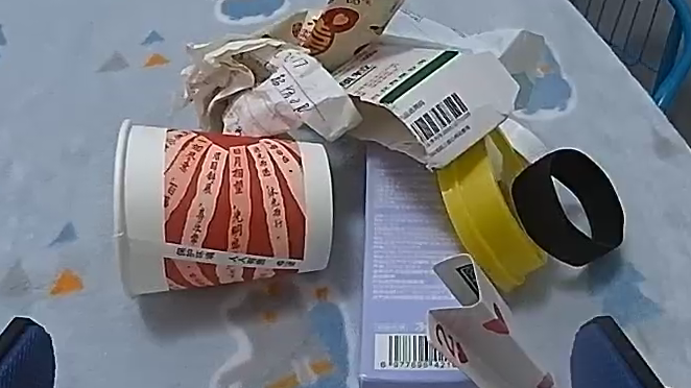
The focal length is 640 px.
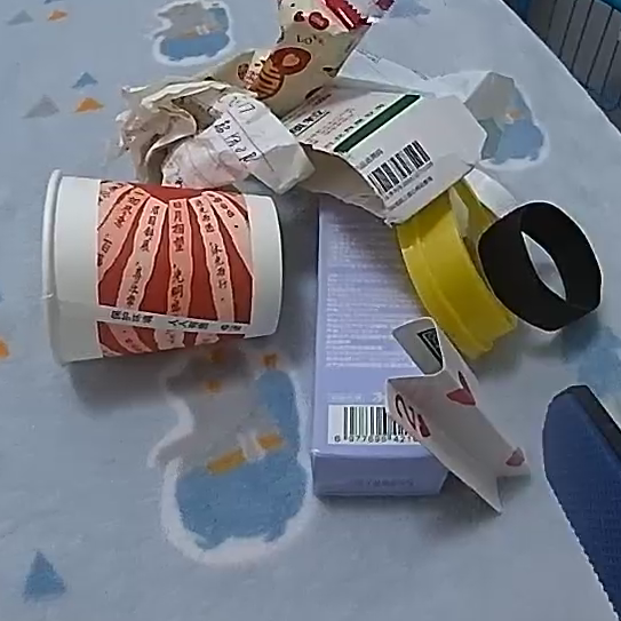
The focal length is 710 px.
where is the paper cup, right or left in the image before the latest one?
left
